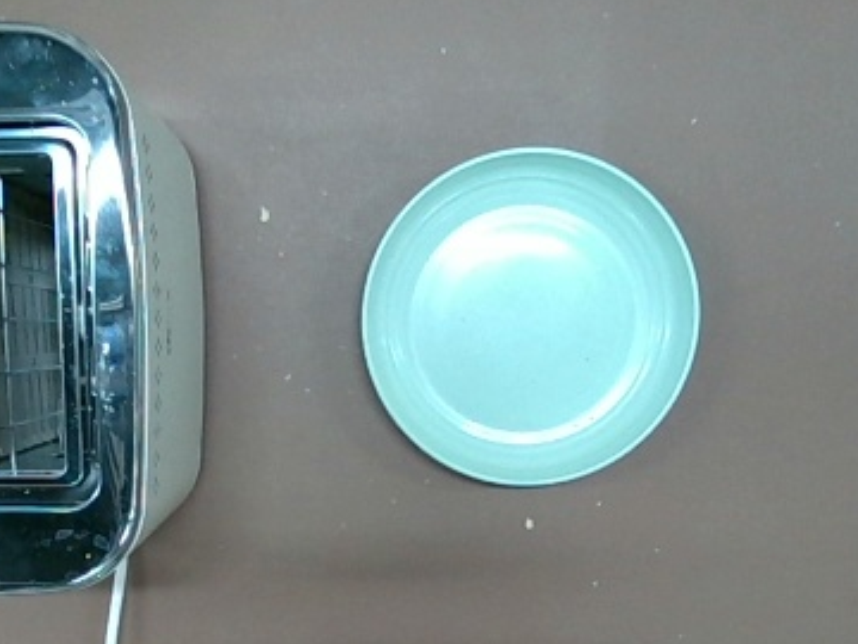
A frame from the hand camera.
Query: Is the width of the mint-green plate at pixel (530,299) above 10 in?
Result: no
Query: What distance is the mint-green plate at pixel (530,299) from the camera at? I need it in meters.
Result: approximately 0.56 m
